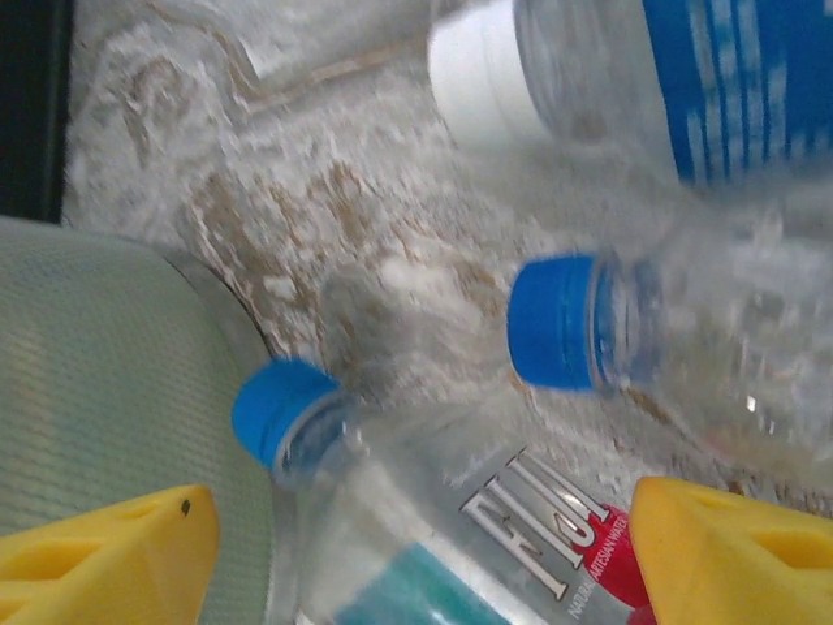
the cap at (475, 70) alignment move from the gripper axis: 1.0 centimetres to the right, 7.2 centimetres up
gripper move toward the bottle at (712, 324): 6.8 centimetres to the right, 1.9 centimetres up, 3.7 centimetres forward
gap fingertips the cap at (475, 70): 8.4 centimetres
